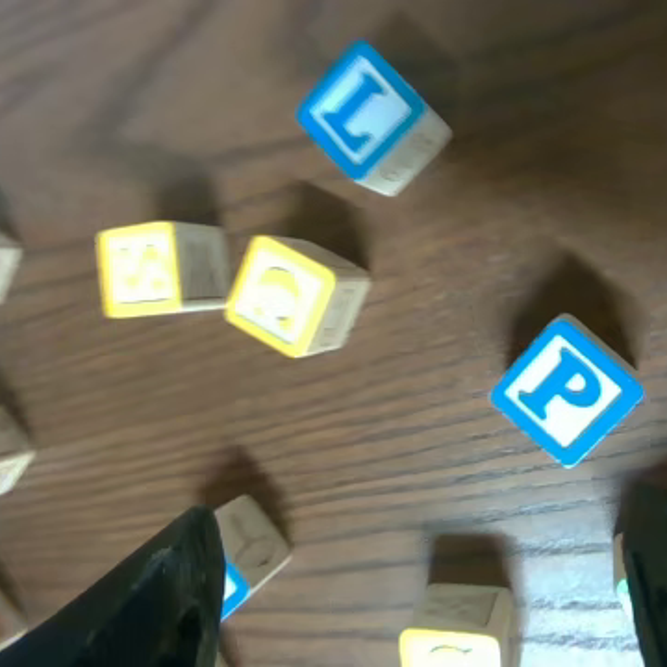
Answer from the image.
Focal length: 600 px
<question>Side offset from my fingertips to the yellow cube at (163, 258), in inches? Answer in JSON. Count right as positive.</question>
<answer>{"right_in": -3.2}</answer>
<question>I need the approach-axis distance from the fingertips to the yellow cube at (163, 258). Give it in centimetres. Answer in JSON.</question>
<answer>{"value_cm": 11.7}</answer>
